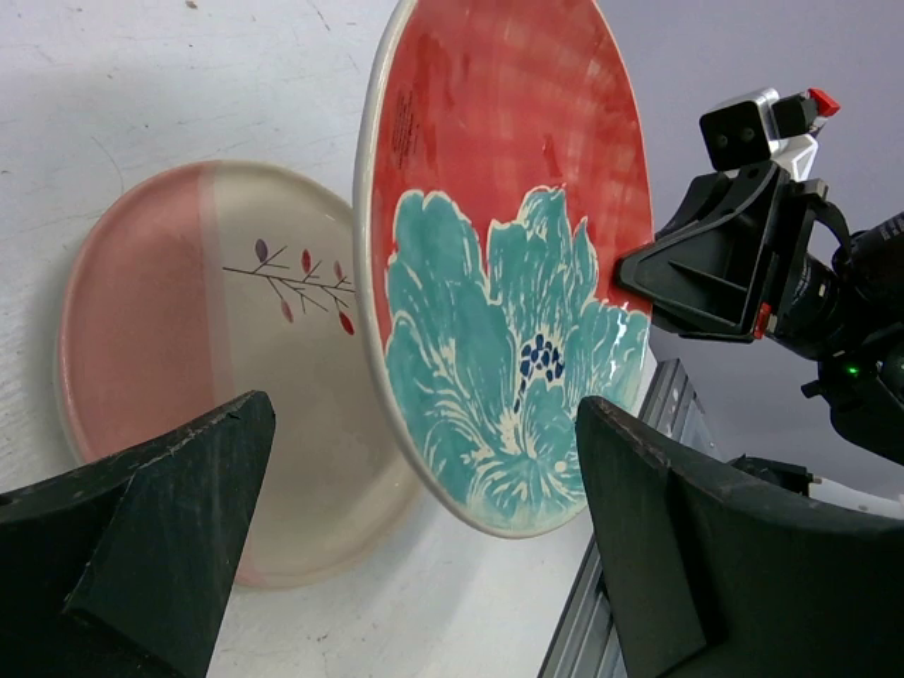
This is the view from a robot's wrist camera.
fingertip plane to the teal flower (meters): 0.05
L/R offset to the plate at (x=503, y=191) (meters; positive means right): 0.03
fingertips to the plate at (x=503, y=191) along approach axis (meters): 0.09
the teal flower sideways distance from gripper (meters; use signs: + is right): 0.03
